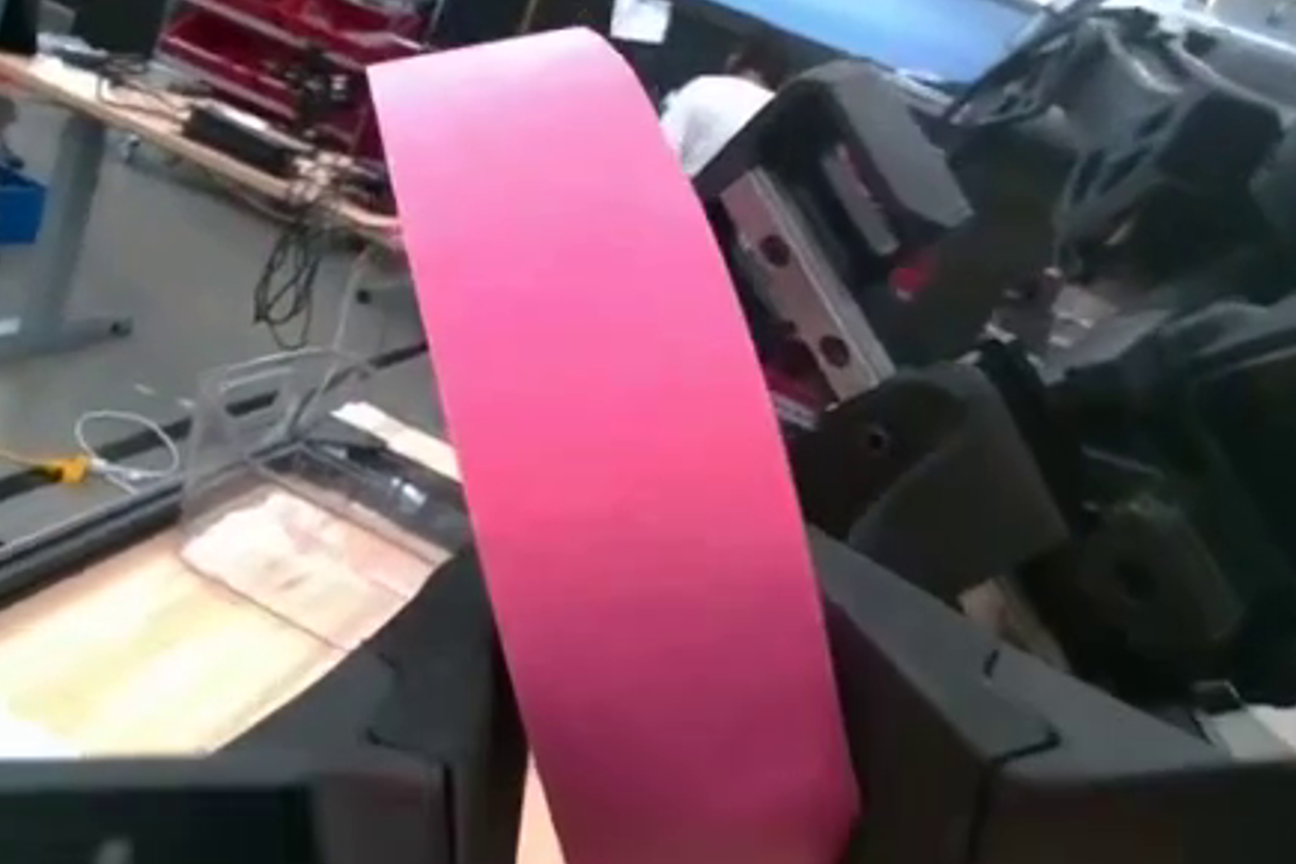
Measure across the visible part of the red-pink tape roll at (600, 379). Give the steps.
Physical size ≈ 2.3 cm
Edge pixels: (474, 529), (780, 454)
Size in the image = sqrt((780 - 474)^2 + (529 - 454)^2) = 315 px
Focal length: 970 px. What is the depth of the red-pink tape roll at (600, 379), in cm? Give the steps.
Distance = focal length * physical size / size in the image = 970 * 2.3 / 315 = 7.1 cm
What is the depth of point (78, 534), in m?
0.52
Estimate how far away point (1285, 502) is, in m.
0.13
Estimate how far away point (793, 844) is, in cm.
7.8
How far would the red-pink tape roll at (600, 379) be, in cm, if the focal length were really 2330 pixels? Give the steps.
Distance = focal length * physical size / size in the image = 2330 * 2.3 / 315 = 17.0 cm
